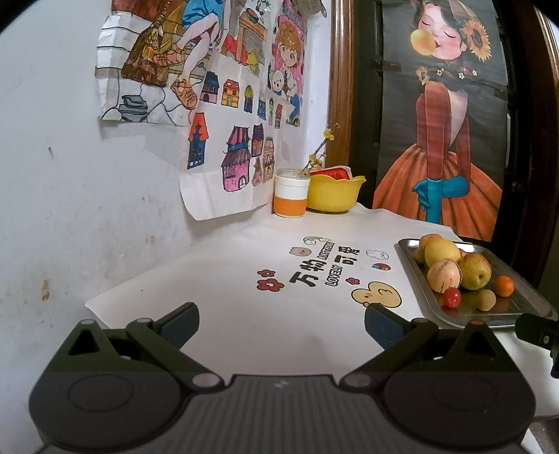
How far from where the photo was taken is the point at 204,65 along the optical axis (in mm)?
289

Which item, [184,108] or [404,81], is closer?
[184,108]

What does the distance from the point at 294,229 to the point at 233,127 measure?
0.752ft

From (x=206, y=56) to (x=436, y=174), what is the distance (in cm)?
94.5

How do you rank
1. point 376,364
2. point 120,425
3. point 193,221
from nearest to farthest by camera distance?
point 120,425 < point 376,364 < point 193,221

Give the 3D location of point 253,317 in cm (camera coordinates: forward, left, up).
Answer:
(22.7, 2.6, -6.8)

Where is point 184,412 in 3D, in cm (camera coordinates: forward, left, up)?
(4.5, 2.1, -3.7)

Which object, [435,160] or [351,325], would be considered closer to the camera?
[351,325]

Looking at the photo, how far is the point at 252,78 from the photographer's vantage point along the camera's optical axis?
395 millimetres

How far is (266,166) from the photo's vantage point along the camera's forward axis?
539 mm

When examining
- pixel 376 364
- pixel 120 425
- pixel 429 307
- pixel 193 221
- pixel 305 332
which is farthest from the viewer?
pixel 193 221

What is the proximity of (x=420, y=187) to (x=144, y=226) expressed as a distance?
39.04 inches

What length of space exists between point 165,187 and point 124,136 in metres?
0.090

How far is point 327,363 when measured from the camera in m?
0.179

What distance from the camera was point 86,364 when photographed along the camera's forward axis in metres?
0.053

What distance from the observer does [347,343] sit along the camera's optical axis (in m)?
0.201

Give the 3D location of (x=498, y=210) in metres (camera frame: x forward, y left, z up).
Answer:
(0.831, -0.942, 0.142)

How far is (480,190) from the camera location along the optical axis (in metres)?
0.839

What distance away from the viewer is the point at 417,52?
745 mm

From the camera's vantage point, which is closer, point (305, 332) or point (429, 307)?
point (305, 332)

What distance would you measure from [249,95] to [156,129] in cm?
21.3

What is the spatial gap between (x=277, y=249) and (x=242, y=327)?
200mm

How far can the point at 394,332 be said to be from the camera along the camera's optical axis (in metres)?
0.103
